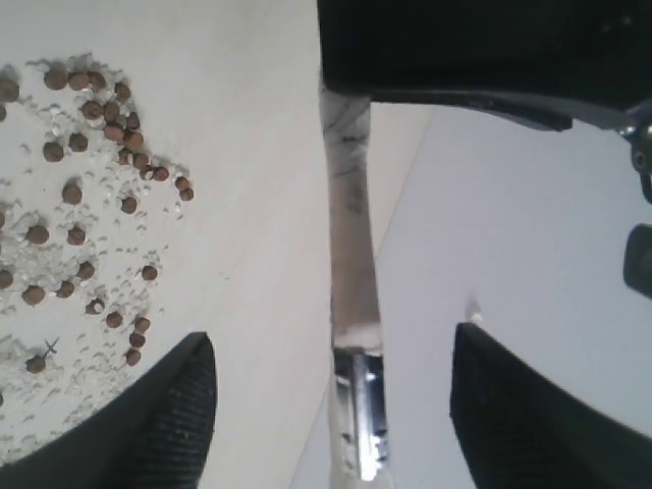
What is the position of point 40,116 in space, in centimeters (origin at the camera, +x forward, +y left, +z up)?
(19.1, 10.7, 4.1)

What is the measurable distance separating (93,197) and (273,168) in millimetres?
145

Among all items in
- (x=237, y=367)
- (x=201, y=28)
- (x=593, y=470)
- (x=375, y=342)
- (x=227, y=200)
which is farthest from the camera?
(x=237, y=367)

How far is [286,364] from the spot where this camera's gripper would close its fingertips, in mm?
341

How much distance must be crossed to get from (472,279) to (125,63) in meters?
0.446

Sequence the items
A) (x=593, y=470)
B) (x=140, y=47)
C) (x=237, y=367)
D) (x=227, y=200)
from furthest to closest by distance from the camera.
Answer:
(x=237, y=367) > (x=227, y=200) > (x=140, y=47) > (x=593, y=470)

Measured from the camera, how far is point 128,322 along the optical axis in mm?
258

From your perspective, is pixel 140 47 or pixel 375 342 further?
pixel 140 47

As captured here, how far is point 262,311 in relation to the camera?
383 millimetres

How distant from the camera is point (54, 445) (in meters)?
0.075

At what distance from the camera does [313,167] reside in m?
0.401

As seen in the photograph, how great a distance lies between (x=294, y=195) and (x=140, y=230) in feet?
0.503

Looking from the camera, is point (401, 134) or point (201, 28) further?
point (401, 134)

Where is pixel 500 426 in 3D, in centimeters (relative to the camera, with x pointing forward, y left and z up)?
(9.2, -3.2, -3.7)

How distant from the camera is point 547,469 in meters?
0.075

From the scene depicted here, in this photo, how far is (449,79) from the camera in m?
0.108

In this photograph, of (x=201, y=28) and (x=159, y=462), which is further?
(x=201, y=28)

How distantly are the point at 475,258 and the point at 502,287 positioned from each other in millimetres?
44

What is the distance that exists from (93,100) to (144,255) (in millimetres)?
82

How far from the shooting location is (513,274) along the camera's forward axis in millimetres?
552

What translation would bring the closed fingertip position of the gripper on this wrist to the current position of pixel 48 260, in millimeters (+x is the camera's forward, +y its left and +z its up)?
(87, 115, 19)

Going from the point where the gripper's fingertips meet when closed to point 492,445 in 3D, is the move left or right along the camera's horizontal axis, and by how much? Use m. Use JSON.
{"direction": "right", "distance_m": 0.030}

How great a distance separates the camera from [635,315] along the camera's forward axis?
1.647 feet

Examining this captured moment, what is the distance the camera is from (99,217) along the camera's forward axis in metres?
0.226

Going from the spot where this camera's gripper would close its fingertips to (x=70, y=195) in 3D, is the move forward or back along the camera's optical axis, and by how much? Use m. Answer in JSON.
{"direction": "forward", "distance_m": 0.088}

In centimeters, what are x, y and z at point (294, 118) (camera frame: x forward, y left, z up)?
(35.7, 2.1, 7.5)

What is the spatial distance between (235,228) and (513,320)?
34.6 cm
